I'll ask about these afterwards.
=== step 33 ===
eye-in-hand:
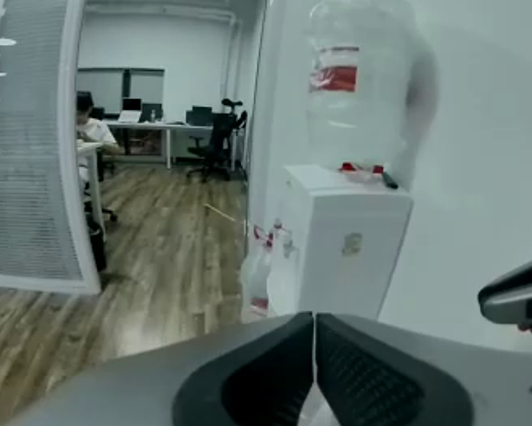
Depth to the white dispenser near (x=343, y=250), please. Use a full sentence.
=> The white dispenser near (x=343, y=250) sits 56.4 cm from the camera.
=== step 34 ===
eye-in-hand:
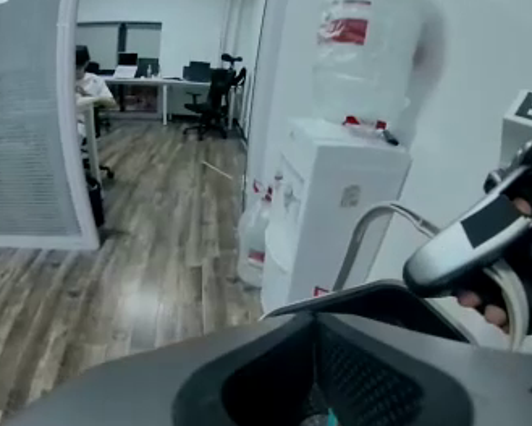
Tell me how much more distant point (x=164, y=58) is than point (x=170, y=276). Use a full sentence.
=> Point (x=164, y=58) is more remote from the camera than point (x=170, y=276) by 242.3 cm.
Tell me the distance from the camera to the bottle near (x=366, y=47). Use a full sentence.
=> The bottle near (x=366, y=47) has a depth from the camera of 43.2 cm.
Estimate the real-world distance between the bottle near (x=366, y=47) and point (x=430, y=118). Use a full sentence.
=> The real-world distance between the bottle near (x=366, y=47) and point (x=430, y=118) is approximately 24.2 cm.
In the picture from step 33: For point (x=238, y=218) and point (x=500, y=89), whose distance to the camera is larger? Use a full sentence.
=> Of point (x=238, y=218) and point (x=500, y=89), the more remote from the camera is point (x=238, y=218).
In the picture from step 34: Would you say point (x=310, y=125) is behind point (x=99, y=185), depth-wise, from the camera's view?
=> no
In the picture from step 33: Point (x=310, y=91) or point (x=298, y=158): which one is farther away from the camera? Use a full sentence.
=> Between point (x=310, y=91) and point (x=298, y=158), the greater distance from the camera belongs to point (x=298, y=158).
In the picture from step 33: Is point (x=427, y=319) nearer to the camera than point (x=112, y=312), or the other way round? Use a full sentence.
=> The nearer to the camera, of point (x=112, y=312) and point (x=427, y=319), is point (x=427, y=319).
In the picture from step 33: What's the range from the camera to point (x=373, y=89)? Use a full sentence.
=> The estimated depth of point (x=373, y=89) from the camera is 45.7 cm.
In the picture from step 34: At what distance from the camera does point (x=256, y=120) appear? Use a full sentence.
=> Looking through the camera, point (x=256, y=120) is about 116.7 cm away.
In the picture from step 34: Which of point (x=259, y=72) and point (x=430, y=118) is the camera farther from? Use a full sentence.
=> Of point (x=259, y=72) and point (x=430, y=118), the one sitting further away is point (x=259, y=72).
